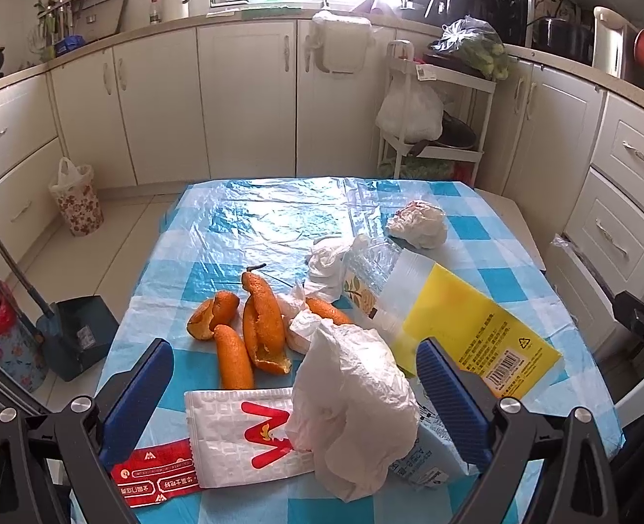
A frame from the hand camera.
Q: Which one is closer up, point (375, 311) or the white crumpled bag @ (352, 409)?
A: Pretty sure it's the white crumpled bag @ (352, 409).
Q: Camera-to-point (470, 436) range?
A: About 68mm from the camera.
Q: How far away does point (117, 431) sit from the point where this was shot?
A: Close to 59mm.
